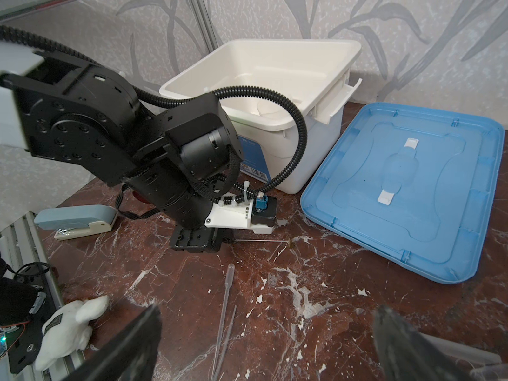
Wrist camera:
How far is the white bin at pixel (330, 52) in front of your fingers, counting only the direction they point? 15.3 inches.
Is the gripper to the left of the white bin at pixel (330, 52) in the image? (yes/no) Yes.
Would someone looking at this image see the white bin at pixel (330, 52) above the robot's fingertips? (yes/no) Yes.
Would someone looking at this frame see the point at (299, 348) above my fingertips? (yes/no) No.
